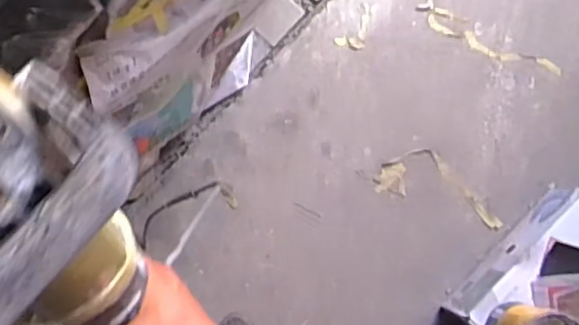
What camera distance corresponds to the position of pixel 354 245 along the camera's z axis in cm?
129.8

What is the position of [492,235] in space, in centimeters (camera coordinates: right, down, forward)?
(42.8, 15.6, 130.3)

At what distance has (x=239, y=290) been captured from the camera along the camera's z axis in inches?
49.05

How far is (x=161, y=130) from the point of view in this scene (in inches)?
43.37

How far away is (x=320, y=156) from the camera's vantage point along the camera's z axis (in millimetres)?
1294

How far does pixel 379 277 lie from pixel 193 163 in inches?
18.39

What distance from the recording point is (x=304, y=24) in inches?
51.15

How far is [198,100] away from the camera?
1.148 m

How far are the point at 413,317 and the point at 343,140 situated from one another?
0.409 meters

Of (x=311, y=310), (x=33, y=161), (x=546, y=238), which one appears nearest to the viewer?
(x=33, y=161)

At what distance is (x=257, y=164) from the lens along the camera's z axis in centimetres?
126.2

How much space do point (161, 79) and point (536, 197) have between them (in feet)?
2.982

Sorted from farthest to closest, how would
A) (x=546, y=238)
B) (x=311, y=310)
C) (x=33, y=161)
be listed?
(x=311, y=310) → (x=546, y=238) → (x=33, y=161)

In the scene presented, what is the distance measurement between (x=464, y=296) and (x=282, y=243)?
1.238 feet

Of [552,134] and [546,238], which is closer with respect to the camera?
[546,238]

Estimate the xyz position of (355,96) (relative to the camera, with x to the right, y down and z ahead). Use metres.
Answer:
(0.140, -0.141, 1.305)

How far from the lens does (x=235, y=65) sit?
128.2 cm

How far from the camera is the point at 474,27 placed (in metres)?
1.337

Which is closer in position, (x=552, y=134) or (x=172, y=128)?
(x=172, y=128)

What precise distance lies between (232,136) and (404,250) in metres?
0.442

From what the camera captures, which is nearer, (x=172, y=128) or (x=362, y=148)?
(x=172, y=128)

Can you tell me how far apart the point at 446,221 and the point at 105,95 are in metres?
0.894

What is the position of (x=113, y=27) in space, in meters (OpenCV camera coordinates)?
(-0.175, -0.134, 0.590)
